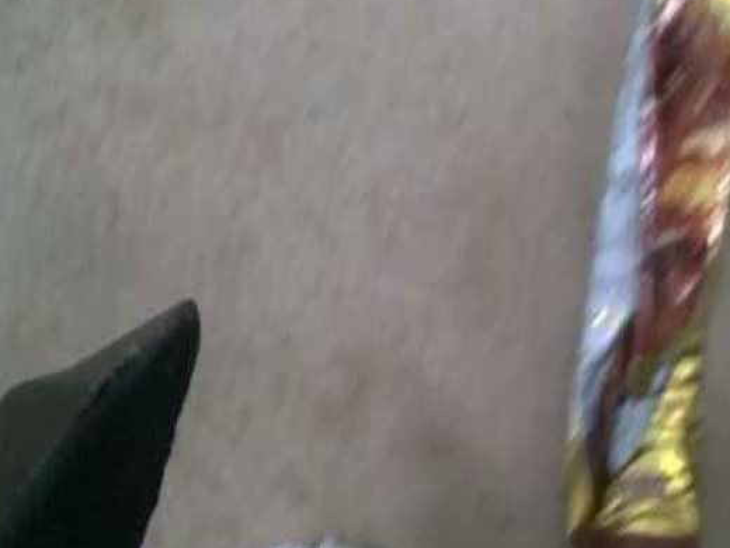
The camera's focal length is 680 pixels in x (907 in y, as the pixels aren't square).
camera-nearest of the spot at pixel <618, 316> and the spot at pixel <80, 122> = The spot at pixel <618, 316>
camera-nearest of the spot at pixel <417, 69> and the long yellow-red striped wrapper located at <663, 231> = The long yellow-red striped wrapper located at <663, 231>
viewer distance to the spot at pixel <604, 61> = 21.8 centimeters
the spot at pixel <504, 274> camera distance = 21.0 centimeters
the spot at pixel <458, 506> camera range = 19.9 centimeters
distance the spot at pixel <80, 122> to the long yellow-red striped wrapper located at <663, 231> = 18.5 centimeters
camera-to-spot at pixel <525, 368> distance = 20.4 centimeters
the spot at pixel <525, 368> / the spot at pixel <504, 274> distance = 2.3 centimeters
